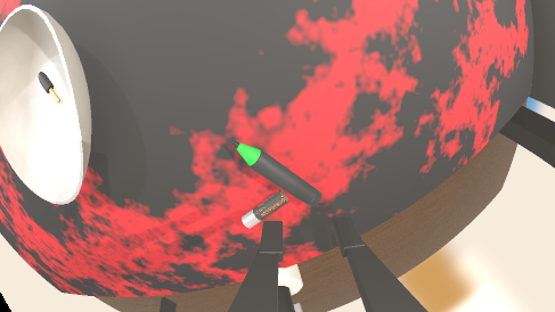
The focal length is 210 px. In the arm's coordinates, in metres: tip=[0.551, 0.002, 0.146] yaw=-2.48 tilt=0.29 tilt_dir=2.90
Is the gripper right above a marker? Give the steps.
Marker: at (278, 174)
Spot straight below the gripper: (283, 159)
Offset right in the image: about -0.007 m
Offset up in the image: about -0.003 m
Image right, in the arm's axes = (cos(yaw), sin(yaw)) = (cos(-2.48), sin(-2.48)) = (-0.789, -0.614)
Image up, in the arm's axes = (-sin(yaw), cos(yaw)) = (0.614, -0.789)
Move = offset right * image right + offset up * image up = -0.007 * (-0.789, -0.614) + (-0.003) * (0.614, -0.789) = (0.004, 0.007) m
Target = tip + move = (0.551, 0.002) + (0.004, 0.007) = (0.555, 0.009) m
Length of the move = sqrt(0.004^2 + 0.007^2) = 0.008 m
Lined up (within 0.02 m)? 0.008 < 0.02, so yes
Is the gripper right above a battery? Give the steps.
Battery: at (264, 208)
Spot straight below the gripper: (283, 159)
Offset right in the image: about -0.022 m
Offset up in the image: about -0.044 m
Image right, in the arm's axes = (cos(yaw), sin(yaw)) = (cos(-2.48), sin(-2.48)) = (-0.789, -0.614)
Image up, in the arm's axes = (-sin(yaw), cos(yaw)) = (0.614, -0.789)
Move = offset right * image right + offset up * image up = -0.022 * (-0.789, -0.614) + (-0.044) * (0.614, -0.789) = (-0.010, 0.048) m
Target = tip + move = (0.551, 0.002) + (-0.010, 0.048) = (0.541, 0.050) m
Length of the move = sqrt((-0.010)^2 + 0.048^2) = 0.049 m
Lined up (within 0.02 m)? 0.049 >= 0.02, so no
